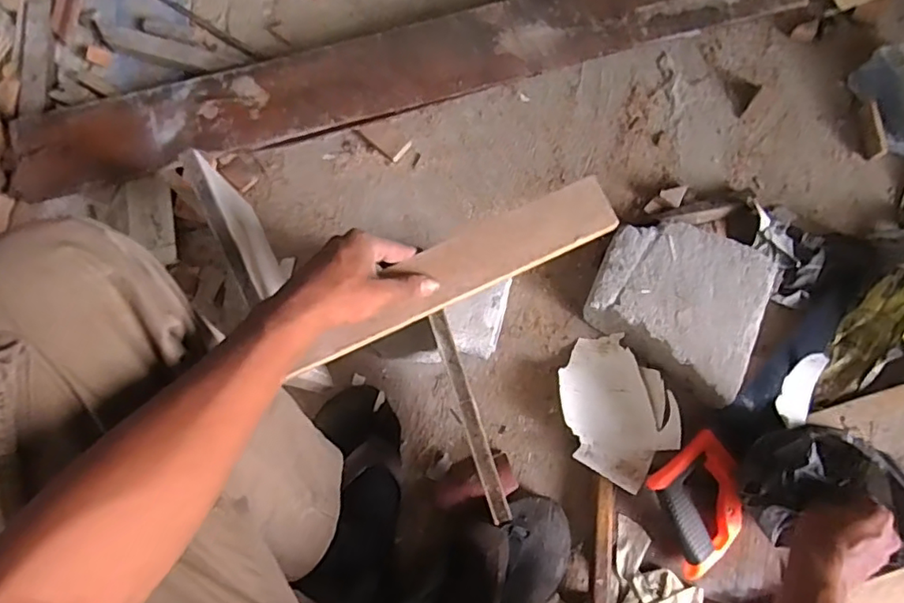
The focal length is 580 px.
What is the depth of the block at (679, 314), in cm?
71.4
